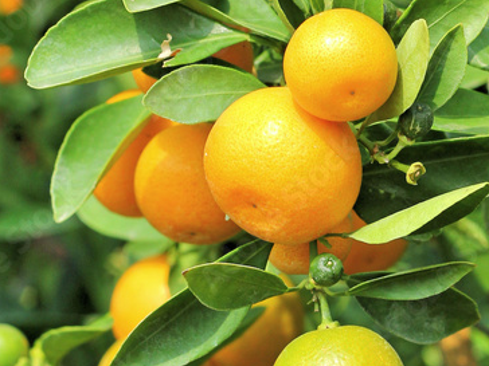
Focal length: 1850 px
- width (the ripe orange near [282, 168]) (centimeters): 4.3
